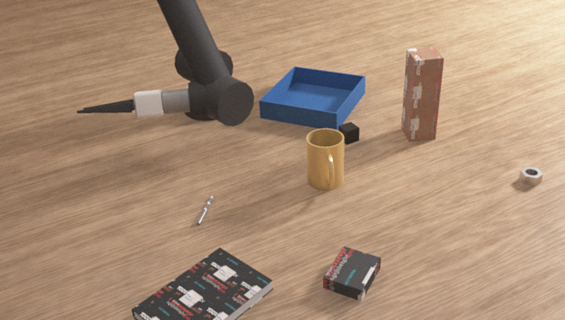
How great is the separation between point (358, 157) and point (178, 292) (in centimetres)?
55.2

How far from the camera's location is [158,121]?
1529mm

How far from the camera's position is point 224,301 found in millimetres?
953

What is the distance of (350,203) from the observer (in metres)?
1.195

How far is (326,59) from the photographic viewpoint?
182.2cm

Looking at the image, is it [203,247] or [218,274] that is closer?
[218,274]

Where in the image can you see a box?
(422,93)

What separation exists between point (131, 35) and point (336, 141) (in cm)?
113.7

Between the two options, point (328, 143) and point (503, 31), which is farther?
point (503, 31)

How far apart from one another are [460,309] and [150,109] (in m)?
0.770

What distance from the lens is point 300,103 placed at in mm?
1569

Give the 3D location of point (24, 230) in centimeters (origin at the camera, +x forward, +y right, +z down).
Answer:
(117.1, -51.7, 14.1)

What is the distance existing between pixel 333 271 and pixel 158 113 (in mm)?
562

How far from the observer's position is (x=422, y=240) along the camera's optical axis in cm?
108.8

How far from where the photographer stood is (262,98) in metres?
1.501

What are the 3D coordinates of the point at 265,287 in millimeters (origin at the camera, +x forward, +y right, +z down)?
(983, -29, 213)

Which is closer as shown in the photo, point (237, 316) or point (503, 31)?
point (237, 316)

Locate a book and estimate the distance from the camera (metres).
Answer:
[207, 291], 0.974 metres

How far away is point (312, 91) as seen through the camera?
162.7 cm
